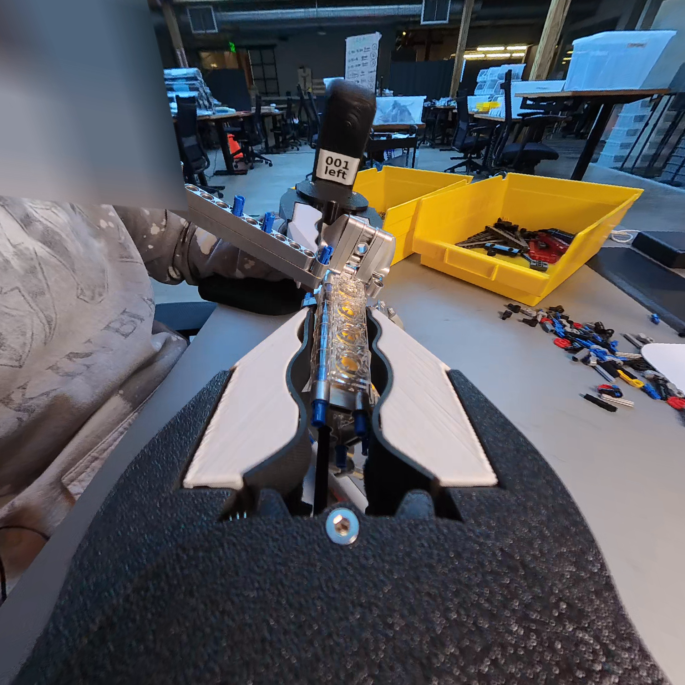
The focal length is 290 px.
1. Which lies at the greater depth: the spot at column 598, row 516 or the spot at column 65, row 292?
spot at column 65, row 292
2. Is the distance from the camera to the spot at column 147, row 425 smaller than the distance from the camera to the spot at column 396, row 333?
nope
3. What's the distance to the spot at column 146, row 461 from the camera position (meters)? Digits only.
0.067
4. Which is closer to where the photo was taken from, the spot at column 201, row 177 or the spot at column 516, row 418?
spot at column 516, row 418
